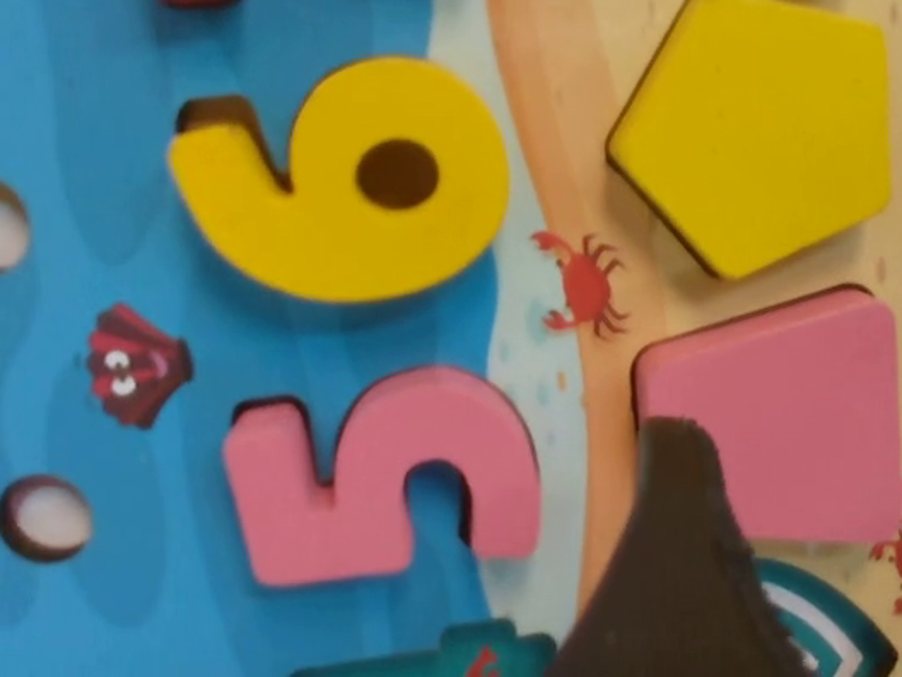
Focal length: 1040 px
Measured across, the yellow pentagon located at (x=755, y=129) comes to 34 millimeters.
